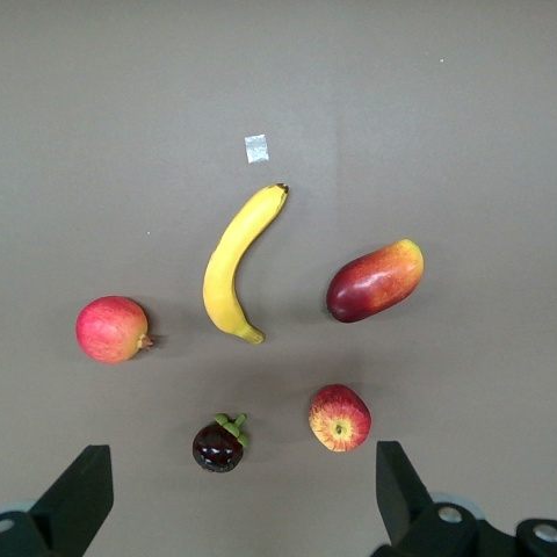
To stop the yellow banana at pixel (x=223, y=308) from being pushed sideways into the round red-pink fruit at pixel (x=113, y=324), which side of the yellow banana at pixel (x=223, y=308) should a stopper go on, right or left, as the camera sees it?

Left.

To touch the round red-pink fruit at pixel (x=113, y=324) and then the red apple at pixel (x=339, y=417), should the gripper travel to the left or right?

Right.

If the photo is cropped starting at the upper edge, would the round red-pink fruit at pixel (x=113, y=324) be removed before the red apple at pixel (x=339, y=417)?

Yes.

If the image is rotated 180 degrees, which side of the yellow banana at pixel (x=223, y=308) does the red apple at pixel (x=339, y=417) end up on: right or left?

Left.

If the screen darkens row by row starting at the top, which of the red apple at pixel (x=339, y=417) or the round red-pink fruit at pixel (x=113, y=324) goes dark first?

The round red-pink fruit.

